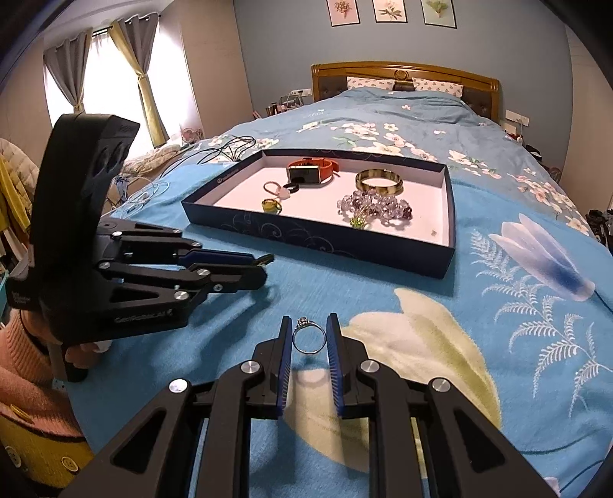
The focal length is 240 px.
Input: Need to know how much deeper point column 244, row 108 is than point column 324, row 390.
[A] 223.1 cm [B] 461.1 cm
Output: A
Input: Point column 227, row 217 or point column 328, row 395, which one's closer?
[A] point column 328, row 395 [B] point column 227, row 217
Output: A
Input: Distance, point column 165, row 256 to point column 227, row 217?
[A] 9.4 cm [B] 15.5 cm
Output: A
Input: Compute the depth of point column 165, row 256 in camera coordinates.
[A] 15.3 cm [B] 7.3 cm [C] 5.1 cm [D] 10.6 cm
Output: A
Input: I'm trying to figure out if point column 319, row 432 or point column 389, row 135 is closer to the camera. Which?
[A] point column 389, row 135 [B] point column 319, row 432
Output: B
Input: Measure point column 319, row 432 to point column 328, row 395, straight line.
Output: 2.2 cm.
